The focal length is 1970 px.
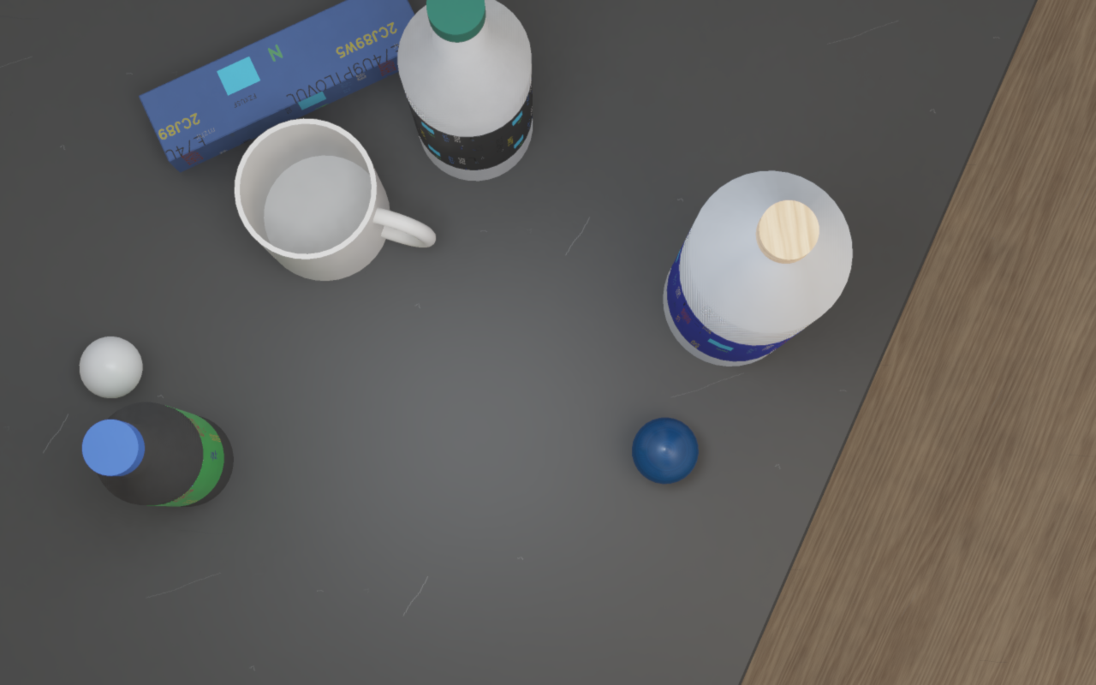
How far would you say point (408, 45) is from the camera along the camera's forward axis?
1103 millimetres

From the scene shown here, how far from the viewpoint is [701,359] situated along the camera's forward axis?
4.221 ft

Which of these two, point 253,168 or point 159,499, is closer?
point 159,499

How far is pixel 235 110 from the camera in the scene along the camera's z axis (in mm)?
1263

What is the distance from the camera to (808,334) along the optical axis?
129.1 cm

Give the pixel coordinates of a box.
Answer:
(276, 80)

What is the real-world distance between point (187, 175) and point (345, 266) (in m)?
0.134

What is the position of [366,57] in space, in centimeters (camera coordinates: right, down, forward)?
(-11.7, -18.3, 126.6)

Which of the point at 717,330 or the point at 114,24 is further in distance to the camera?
the point at 114,24

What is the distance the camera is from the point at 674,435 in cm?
124.5

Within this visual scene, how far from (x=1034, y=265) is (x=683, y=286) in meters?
1.182

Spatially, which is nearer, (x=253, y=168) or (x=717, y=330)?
(x=717, y=330)

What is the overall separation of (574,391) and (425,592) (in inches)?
6.36

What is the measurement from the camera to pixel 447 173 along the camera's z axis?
129.9 centimetres

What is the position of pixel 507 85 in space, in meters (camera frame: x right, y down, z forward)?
(-0.023, -0.144, 1.101)

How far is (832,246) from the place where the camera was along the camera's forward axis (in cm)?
103.4

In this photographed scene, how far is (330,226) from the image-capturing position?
4.242 ft

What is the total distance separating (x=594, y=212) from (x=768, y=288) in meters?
0.293

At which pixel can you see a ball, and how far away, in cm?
[664, 450], 124.1 cm
